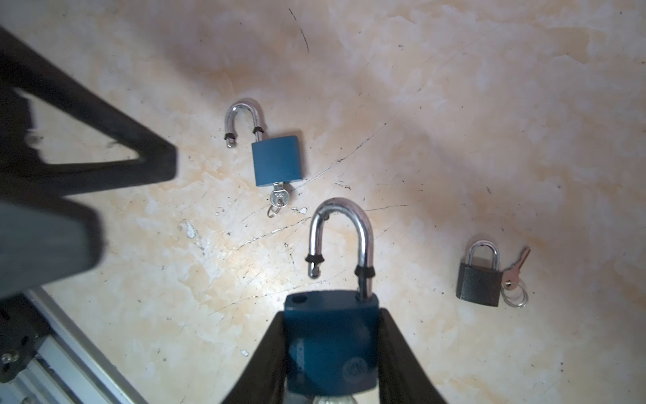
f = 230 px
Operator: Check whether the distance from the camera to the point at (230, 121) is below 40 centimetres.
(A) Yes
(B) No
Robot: (A)
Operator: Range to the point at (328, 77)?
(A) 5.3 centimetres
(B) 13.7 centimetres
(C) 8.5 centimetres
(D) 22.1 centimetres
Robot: (D)
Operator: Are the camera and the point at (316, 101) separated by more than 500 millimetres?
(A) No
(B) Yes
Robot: (A)
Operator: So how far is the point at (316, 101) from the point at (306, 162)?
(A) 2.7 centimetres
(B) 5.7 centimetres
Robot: (B)
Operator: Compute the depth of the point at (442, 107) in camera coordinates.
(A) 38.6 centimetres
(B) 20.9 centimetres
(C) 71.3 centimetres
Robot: (B)
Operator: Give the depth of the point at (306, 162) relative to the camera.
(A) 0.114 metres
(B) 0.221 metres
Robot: (B)
